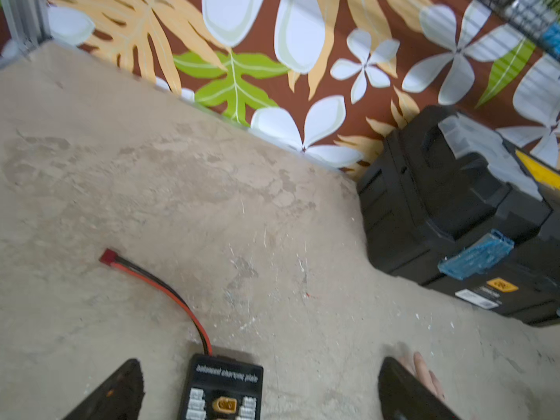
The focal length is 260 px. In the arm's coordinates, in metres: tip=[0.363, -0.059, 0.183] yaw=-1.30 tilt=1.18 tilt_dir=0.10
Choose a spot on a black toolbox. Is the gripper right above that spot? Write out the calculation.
Black toolbox: pixel (437, 200)
Spot straight below the gripper: (186, 414)
Error right in the picture: about 0.241 m
Error up in the picture: about 0.201 m
Picture right, in the arm's axes = (cos(yaw), sin(yaw)) = (cos(-1.30), sin(-1.30)) = (0.267, -0.964)
Picture up, in the arm's axes = (-sin(yaw), cos(yaw)) = (0.964, 0.267)
Move = error right * picture right + error up * picture up = 0.241 * (0.267, -0.964) + 0.201 * (0.964, 0.267) = (0.258, -0.179) m
Goal = tip + move = (0.363, -0.059) + (0.258, -0.179) = (0.621, -0.238) m
Distance to move = sqrt(0.258^2 + (-0.179)^2) = 0.314 m
Lined up (within 0.02 m)? 0.314 >= 0.02, so no
